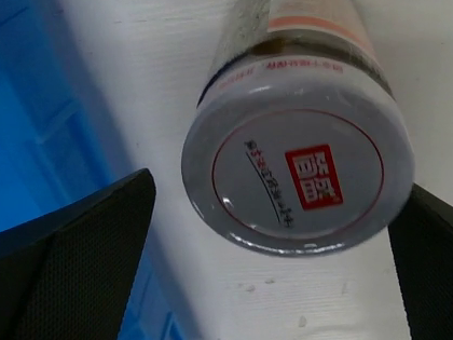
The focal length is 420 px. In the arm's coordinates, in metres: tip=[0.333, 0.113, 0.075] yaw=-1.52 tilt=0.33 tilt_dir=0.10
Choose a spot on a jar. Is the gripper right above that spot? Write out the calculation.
Jar: at (297, 163)
Going straight down, the gripper lands at: (275, 96)
Gap right in the picture ≈ 0.010 m
Gap up in the picture ≈ 0.035 m, ignoring height (the point only appears below the landing spot because of the viewpoint)
Picture right, in the arm's axes = (cos(yaw), sin(yaw)) = (cos(-1.52), sin(-1.52)) = (0.051, -0.999)
Picture up, in the arm's axes = (-sin(yaw), cos(yaw)) = (0.999, 0.051)
Move = gap right * picture right + gap up * picture up = 0.010 * (0.051, -0.999) + 0.035 * (0.999, 0.051) = (0.035, -0.008) m
Goal = tip + move = (0.333, 0.113) + (0.035, -0.008) = (0.368, 0.105) m
Length of the move = sqrt(0.035^2 + (-0.008)^2) = 0.036 m
Lined up (within 0.02 m)? 0.036 >= 0.02, so no
